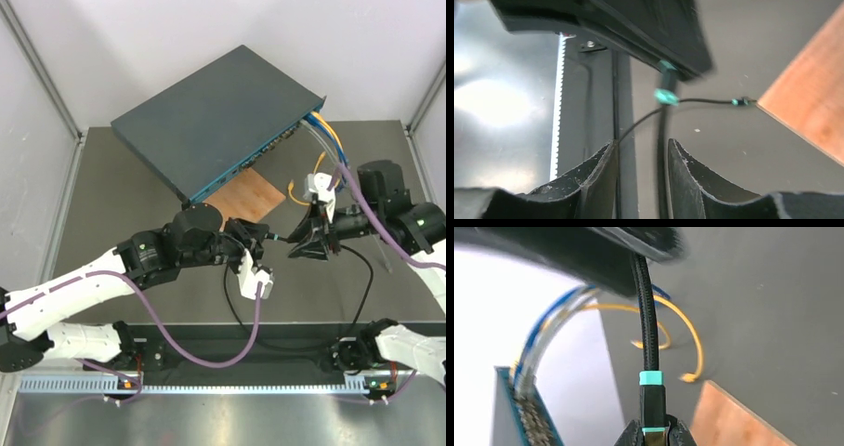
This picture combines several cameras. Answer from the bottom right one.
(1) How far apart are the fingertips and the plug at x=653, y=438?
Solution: I estimate 2.4 cm.
